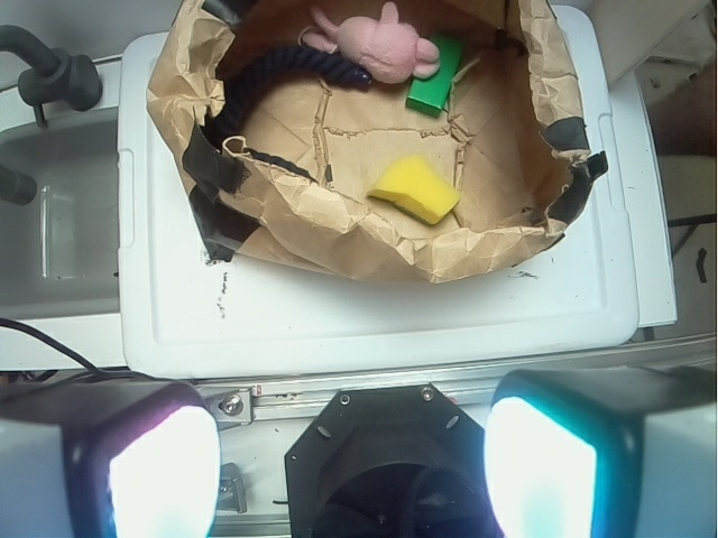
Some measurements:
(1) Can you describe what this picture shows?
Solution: Seen from above, an open brown paper container with black tape on its edges sits on a white plastic surface next to a sink, holding several small items, with two glowing gripper fingers at the bottom of the view.
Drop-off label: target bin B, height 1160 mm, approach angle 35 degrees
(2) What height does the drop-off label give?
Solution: The label gives a height of 1160 mm.
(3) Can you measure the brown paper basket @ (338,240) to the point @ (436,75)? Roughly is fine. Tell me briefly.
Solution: About 0.19 m apart.
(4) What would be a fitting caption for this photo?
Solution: A crumpled brown paper container holds a few colourful objects on a white surface beside a sink.
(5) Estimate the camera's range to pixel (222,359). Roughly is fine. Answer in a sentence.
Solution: Pixel (222,359) sits about 0.29 m away.
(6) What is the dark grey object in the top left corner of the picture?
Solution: It is a faucet over a sink.
